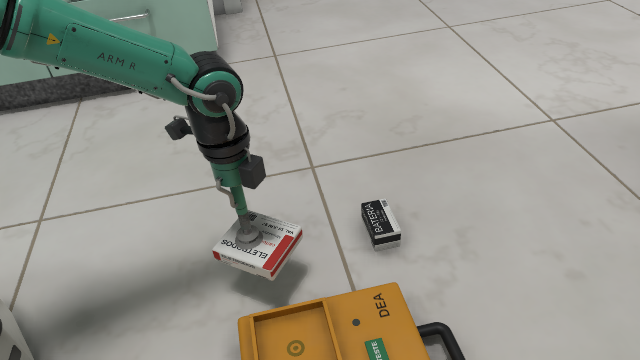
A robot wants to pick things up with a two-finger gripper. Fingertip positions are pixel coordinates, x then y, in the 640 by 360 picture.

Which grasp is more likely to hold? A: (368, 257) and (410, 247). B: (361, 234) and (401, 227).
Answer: B

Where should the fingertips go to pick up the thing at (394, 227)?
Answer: [[358, 231], [401, 224]]

